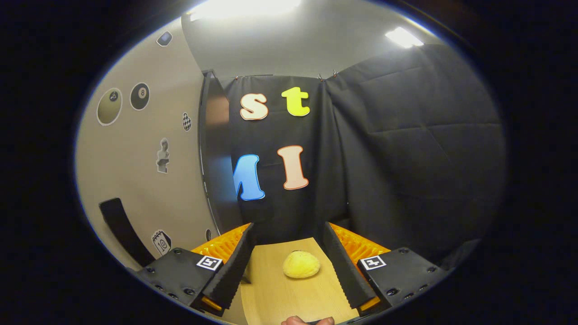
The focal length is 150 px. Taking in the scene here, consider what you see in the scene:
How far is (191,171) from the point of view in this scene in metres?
0.109

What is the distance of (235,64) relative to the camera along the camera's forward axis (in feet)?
1.055

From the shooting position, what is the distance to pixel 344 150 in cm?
33.3

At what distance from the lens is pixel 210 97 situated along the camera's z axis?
0.428ft

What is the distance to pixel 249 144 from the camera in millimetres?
333

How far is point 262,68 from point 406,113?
42.1 centimetres

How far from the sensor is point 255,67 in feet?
1.132

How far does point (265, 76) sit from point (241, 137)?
233mm

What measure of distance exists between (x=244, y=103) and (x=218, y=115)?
194 millimetres

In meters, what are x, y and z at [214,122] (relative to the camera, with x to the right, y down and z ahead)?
(-0.093, -0.061, 0.153)

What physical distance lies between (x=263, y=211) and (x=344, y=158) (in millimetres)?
247

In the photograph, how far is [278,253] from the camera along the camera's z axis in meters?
0.269

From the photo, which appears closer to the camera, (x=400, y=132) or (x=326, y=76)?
(x=400, y=132)

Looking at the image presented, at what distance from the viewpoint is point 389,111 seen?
219 millimetres

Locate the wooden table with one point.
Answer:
(289, 293)

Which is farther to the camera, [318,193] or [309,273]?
[318,193]

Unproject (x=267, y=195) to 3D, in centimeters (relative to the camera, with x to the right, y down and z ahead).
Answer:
(-5.5, 8.2, 34.1)

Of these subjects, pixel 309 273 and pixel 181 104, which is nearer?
pixel 181 104
